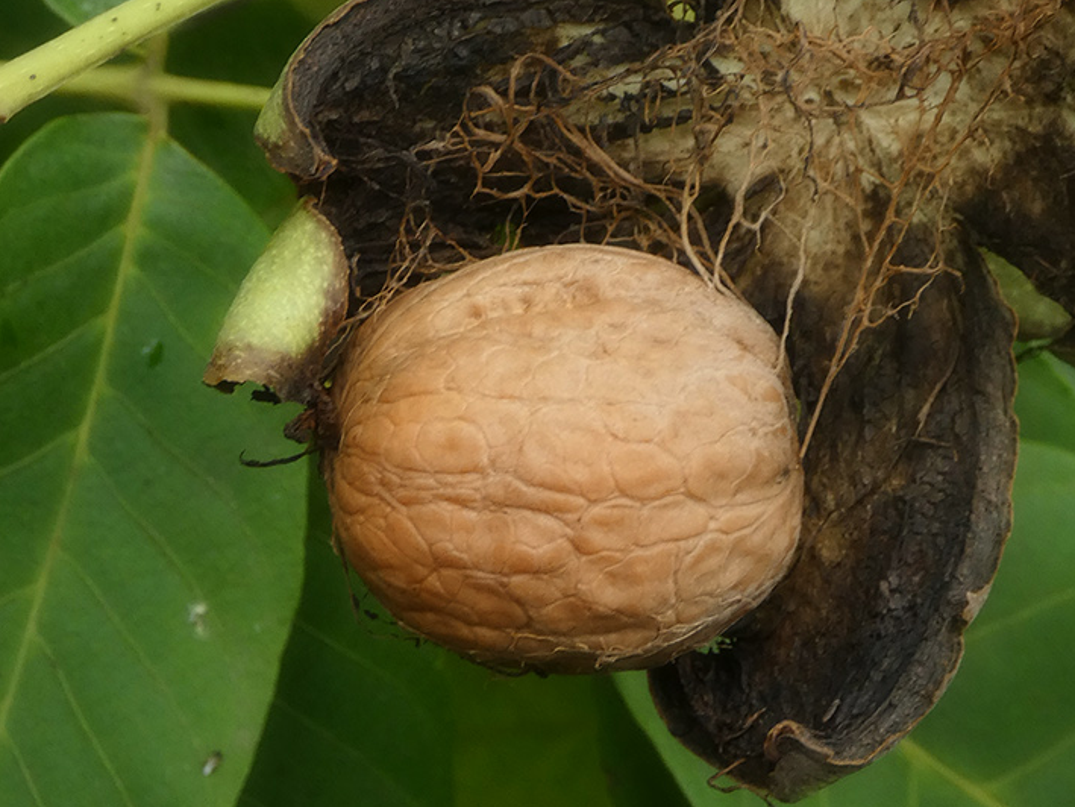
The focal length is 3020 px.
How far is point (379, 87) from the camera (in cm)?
26.2
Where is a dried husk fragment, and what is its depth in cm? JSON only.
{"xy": [816, 141], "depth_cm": 27.4}
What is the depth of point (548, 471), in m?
0.239
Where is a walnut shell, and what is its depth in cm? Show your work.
Position in the image: (567, 458)
Edges: (334, 449), (801, 471)
Apparent span = sqrt((801 - 334)**2 + (471 - 449)**2) = 468 px
Real span ~ 3.8 cm
Depth = focal length * real span / apparent span = 3020 * 3.8 / 468 = 24.5 cm
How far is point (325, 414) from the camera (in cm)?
25.4
